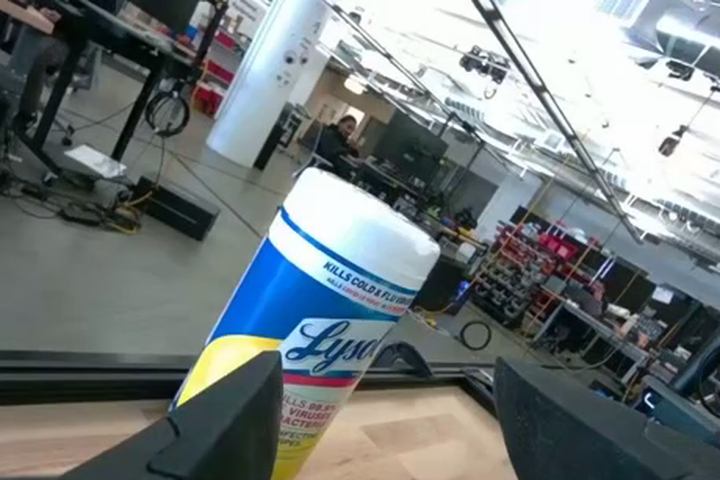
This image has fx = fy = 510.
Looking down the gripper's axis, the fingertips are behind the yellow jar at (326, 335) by 17.2 cm.
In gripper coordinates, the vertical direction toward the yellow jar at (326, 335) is down.
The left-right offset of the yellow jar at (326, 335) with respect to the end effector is 2.1 cm left.
